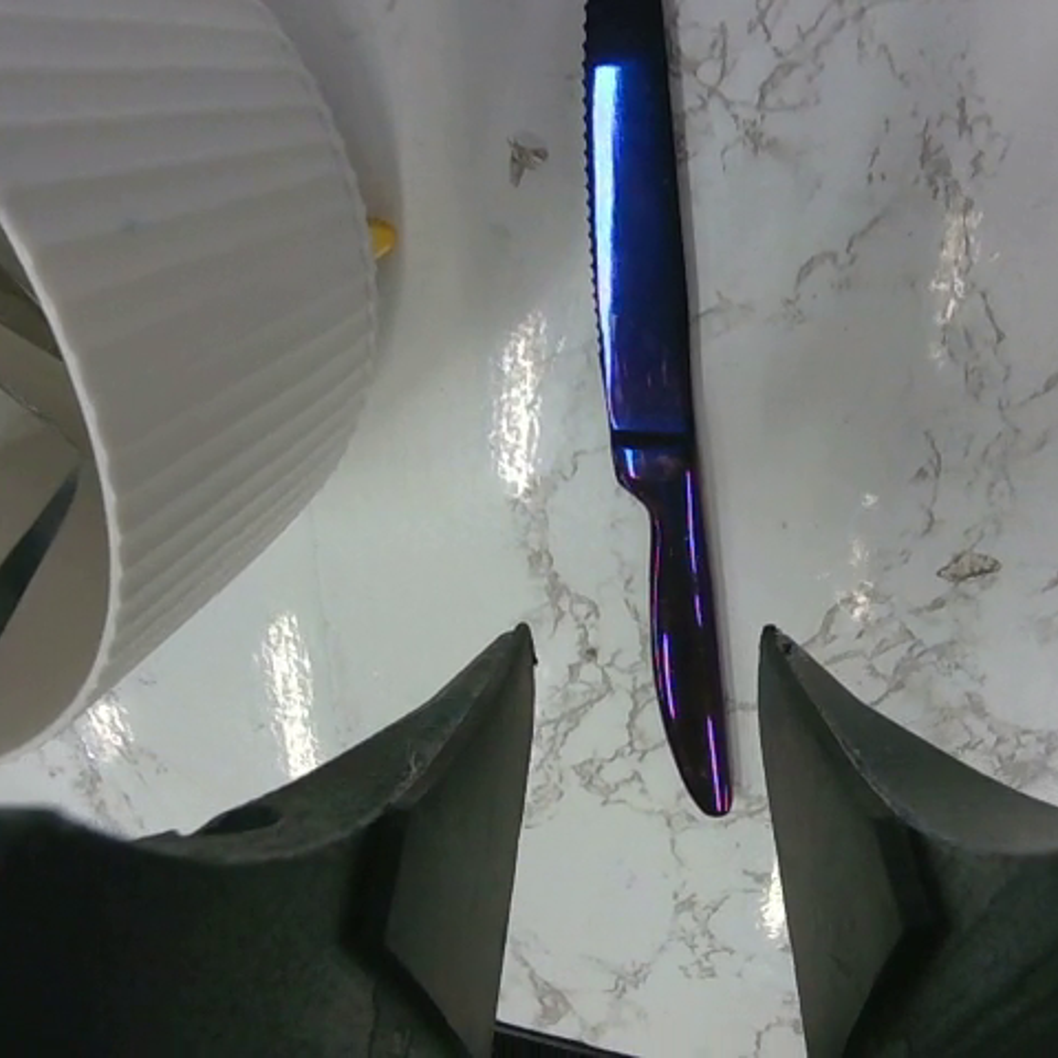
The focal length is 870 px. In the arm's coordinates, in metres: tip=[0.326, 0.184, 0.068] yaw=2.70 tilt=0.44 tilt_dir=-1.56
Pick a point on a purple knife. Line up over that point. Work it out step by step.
Purple knife: pixel (631, 166)
Spot straight below the gripper: (693, 516)
Offset right in the picture ≈ -0.013 m
Offset up in the picture ≈ 0.074 m
Picture right, in the arm's axes = (cos(yaw), sin(yaw)) = (cos(2.70), sin(2.70)) = (-0.904, 0.427)
Picture up, in the arm's axes = (-sin(yaw), cos(yaw)) = (-0.427, -0.904)
Move = offset right × picture right + offset up × picture up = -0.013 × (-0.904, 0.427) + 0.074 × (-0.427, -0.904) = (-0.020, -0.072) m
New position = tip + move = (0.326, 0.184) + (-0.020, -0.072) = (0.306, 0.112) m
Distance to move = √((-0.020)² + (-0.072)²) = 0.075 m
Lined up already (within 0.02 m)? 0.075 ≥ 0.02, so no
